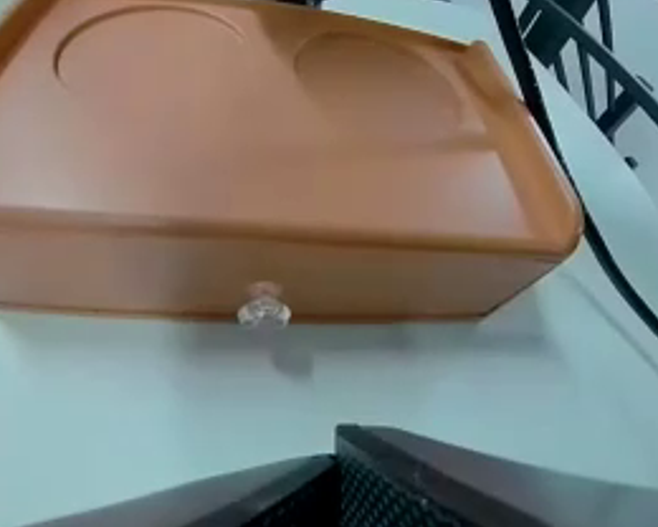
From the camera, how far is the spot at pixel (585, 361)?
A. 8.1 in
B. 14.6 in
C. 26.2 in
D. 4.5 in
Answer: A
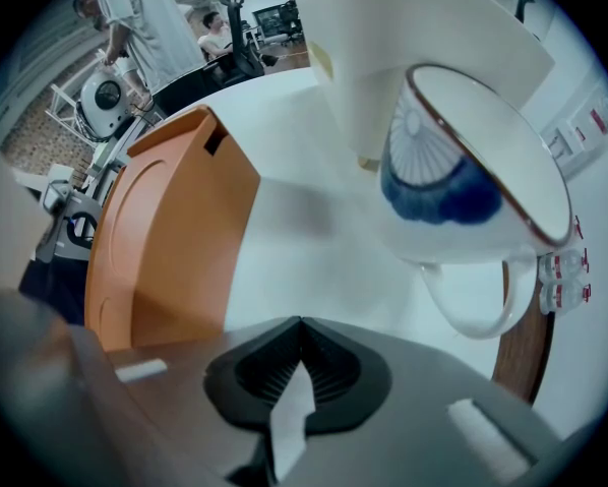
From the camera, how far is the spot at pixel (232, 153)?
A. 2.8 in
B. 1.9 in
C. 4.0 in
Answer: C
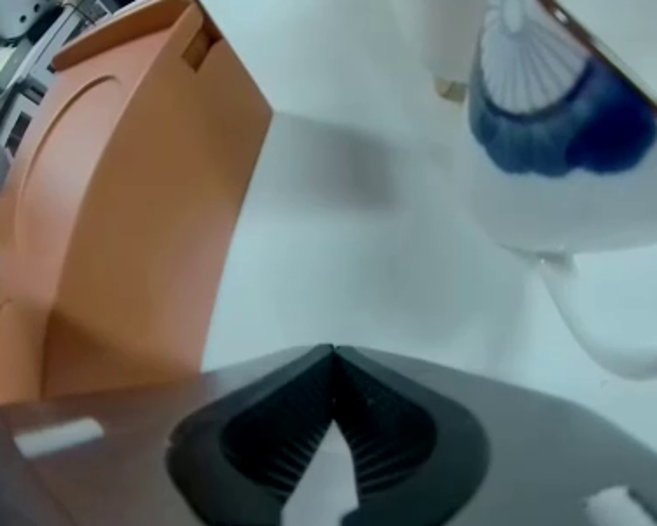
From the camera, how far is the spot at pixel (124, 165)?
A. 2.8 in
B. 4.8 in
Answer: A
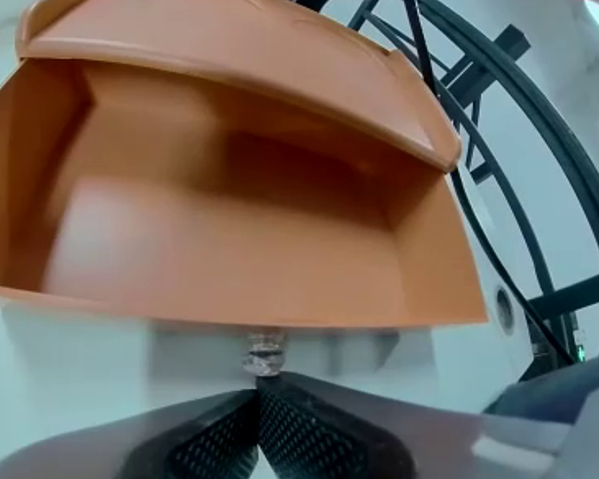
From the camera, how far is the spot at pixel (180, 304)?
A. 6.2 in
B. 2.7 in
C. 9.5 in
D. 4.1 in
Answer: D
